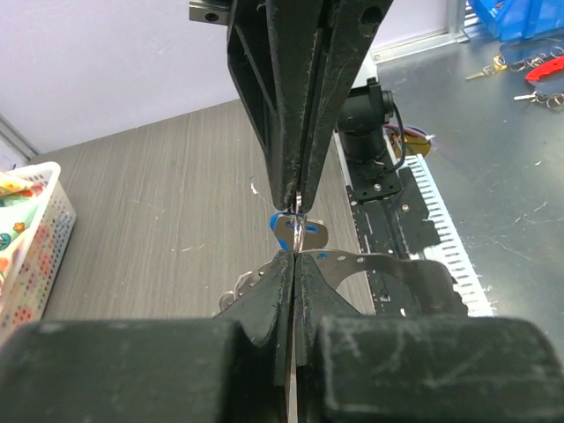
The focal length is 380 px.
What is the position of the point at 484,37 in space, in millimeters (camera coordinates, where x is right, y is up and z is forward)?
(403, 346, 735)

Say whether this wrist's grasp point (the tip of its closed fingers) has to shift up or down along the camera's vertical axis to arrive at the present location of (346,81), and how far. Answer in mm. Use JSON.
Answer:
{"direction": "up", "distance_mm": 66}

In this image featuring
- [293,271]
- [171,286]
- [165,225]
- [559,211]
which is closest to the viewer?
[293,271]

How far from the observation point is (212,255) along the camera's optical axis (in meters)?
0.590

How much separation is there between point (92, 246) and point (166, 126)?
1.039ft

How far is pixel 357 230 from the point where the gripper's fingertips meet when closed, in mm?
407

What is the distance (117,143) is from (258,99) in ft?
2.566

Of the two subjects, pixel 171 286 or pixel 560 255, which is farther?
pixel 171 286

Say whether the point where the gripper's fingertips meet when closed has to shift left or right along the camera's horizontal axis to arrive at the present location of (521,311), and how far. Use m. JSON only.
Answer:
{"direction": "right", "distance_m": 0.265}

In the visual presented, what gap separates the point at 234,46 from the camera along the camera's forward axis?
17.1 centimetres

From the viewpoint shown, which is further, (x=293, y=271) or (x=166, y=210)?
(x=166, y=210)

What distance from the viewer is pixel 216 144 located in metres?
0.762

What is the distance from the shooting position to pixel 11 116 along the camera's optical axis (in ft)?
2.882

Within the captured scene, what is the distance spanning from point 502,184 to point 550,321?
199mm

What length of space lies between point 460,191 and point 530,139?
0.144 m

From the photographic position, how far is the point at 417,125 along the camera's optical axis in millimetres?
638

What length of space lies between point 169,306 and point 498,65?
27.41 inches

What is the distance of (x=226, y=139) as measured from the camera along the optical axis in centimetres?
76.4

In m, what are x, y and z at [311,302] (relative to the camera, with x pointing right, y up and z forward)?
(0.007, -0.022, 0.092)

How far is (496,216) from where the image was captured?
49.3 cm

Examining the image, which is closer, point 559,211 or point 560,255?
point 560,255

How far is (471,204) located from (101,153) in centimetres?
75.1

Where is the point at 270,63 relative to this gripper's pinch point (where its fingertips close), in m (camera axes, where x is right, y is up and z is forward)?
(-0.009, 0.080, 0.008)

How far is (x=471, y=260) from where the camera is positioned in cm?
46.5

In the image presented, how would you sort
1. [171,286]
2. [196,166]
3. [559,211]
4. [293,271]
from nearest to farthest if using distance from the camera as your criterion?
[293,271]
[559,211]
[171,286]
[196,166]

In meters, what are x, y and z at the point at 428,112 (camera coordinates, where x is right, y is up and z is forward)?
(0.255, 0.172, 0.649)

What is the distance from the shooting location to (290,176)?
0.153m
